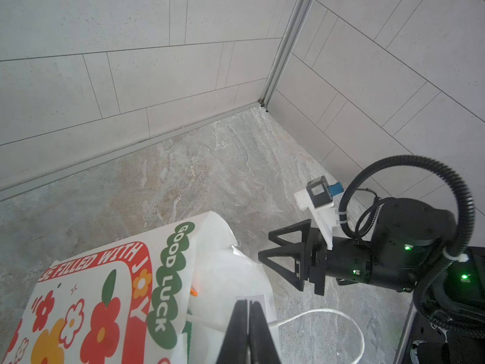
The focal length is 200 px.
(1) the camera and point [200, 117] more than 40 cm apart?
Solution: Yep.
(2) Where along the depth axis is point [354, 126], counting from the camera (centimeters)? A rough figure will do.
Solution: About 64 cm from the camera.
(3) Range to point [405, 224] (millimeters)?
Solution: That's 209 mm.
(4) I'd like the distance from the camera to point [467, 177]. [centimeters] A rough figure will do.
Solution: 50 cm or so.
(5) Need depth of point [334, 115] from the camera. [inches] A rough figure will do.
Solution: That's 26 in.
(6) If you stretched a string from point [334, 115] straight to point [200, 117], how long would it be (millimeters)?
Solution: That's roughly 430 mm.
